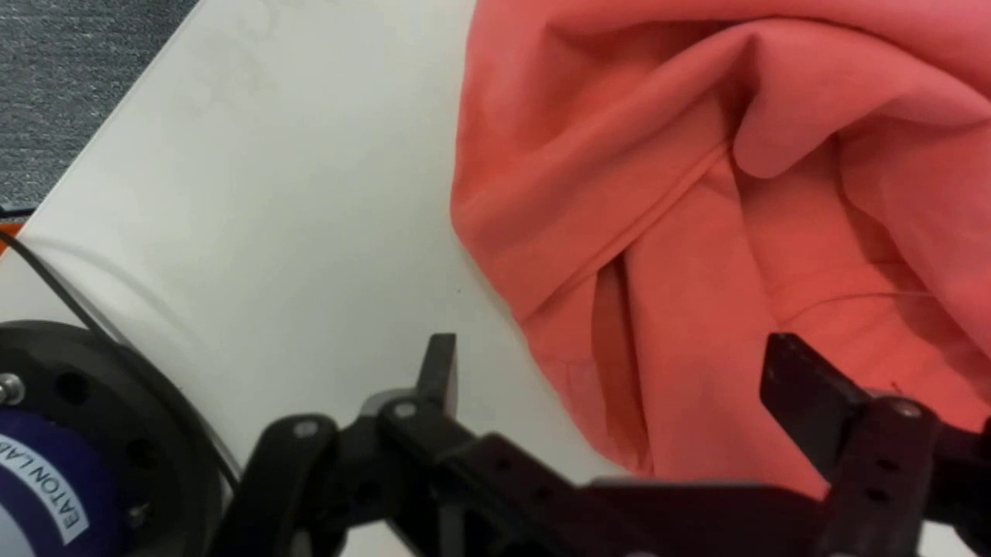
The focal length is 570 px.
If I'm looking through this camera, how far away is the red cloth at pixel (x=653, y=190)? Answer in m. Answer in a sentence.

It's 0.200 metres away.

